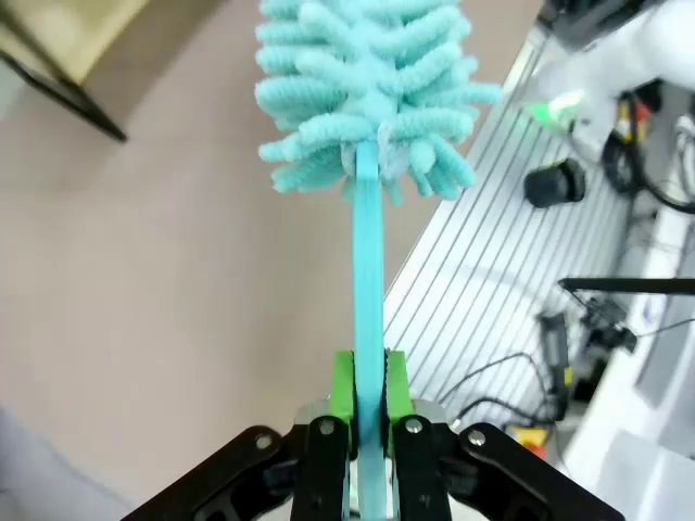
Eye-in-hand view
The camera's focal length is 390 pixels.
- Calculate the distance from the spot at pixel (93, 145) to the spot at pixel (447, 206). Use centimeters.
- About 56.2 centimeters.
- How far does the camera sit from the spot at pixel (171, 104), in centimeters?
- About 42.8 centimeters.
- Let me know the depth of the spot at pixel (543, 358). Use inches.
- About 28.3 inches.
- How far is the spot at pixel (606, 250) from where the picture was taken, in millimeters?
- About 765 millimeters.
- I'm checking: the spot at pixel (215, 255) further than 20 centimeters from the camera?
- Yes.
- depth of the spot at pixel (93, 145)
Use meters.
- About 0.406 meters.
